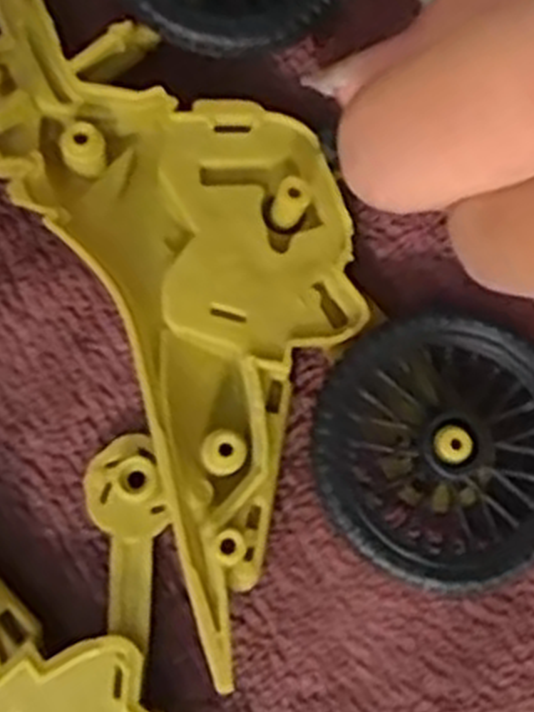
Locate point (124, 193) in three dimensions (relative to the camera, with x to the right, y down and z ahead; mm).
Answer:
(-21, -24, 147)

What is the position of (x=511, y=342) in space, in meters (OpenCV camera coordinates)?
(0.035, -0.002, 0.139)

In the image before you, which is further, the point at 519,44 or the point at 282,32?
the point at 282,32

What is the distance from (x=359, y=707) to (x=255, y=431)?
41mm

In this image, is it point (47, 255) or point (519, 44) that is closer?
point (519, 44)

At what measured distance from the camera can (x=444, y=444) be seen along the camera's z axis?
5.24 inches

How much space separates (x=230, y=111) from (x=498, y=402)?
57 mm

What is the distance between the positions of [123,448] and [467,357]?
0.051 metres

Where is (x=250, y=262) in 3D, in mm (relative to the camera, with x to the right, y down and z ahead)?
(-2, -13, 141)

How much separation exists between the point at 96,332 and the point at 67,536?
0.030 m

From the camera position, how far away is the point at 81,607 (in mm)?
143

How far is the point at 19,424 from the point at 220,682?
4.8 cm

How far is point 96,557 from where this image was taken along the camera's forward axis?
144mm

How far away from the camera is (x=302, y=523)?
142mm

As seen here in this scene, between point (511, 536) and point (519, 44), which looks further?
point (511, 536)

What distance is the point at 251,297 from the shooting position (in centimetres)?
14.0

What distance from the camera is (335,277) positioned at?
14.2 centimetres

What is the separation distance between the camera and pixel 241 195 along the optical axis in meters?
0.144

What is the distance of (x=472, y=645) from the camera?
0.454 feet

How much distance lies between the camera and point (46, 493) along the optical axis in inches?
5.78
